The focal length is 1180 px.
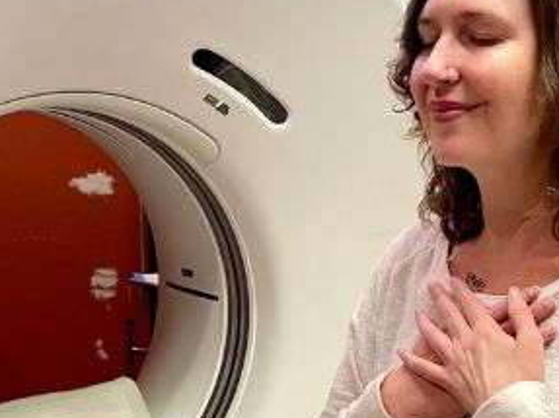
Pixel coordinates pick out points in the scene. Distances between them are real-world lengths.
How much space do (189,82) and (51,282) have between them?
3.30 feet

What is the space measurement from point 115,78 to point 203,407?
1.86 ft

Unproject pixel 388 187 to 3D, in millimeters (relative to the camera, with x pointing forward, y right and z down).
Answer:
(1641, 150, -29)

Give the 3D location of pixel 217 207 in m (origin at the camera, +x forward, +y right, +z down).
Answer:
(1.75, -0.09, 0.00)

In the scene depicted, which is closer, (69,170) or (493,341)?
(493,341)

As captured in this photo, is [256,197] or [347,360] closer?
[347,360]

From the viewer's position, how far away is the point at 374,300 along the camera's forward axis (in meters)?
1.23

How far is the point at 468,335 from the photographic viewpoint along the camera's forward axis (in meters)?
0.99

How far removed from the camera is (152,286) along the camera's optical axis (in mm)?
2439

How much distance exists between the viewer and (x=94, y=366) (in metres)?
2.48

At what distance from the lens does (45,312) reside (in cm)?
240

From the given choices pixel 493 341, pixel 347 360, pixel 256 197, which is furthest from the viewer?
pixel 256 197

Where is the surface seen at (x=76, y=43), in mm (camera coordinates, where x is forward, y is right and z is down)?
(1424, -243, -198)

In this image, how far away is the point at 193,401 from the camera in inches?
71.1

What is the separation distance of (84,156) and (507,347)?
1539 millimetres

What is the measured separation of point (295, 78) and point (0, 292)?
1.03m

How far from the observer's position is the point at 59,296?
2.41 metres

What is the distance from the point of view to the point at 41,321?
7.87 feet

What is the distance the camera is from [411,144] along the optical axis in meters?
1.65

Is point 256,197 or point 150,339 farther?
point 150,339

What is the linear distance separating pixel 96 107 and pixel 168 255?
20.6 inches

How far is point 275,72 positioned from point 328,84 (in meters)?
0.08

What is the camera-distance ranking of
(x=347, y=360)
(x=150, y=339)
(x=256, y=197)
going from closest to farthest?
1. (x=347, y=360)
2. (x=256, y=197)
3. (x=150, y=339)
